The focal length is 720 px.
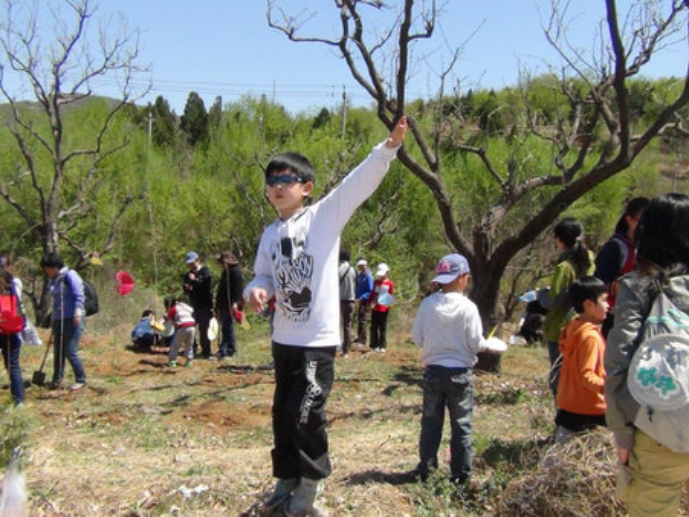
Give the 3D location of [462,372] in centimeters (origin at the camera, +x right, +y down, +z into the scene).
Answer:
(69, 67, 421)

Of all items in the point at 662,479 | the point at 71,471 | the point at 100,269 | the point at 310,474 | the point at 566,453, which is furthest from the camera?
the point at 100,269

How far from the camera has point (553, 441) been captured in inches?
184

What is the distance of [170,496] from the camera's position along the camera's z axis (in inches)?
149

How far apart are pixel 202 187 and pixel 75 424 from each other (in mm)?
19269

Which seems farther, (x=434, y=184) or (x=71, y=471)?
(x=434, y=184)

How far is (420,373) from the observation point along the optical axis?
990 cm

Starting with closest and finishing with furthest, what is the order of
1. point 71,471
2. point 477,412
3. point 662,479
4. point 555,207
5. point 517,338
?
point 662,479 < point 71,471 < point 477,412 < point 555,207 < point 517,338

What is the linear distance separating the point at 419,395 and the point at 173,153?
27.2 m

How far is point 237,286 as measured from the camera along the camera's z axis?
10.7 meters

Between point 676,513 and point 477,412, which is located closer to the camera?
point 676,513

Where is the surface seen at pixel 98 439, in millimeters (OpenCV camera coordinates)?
(-2269, 1670, 6556)

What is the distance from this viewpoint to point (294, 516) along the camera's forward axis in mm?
3419

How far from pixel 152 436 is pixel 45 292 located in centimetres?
918

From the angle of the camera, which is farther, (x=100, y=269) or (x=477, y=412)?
(x=100, y=269)

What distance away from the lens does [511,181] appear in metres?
9.43

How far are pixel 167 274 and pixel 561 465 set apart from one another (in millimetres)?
24523

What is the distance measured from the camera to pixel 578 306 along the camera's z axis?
4330 millimetres

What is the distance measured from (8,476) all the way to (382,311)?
361 inches

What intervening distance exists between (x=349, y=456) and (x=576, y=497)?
69.1 inches

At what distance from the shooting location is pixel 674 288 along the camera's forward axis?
254 cm

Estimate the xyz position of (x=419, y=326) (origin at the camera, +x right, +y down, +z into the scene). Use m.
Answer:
(0.46, 0.41, 4.38)

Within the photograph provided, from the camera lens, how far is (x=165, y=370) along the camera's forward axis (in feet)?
32.6
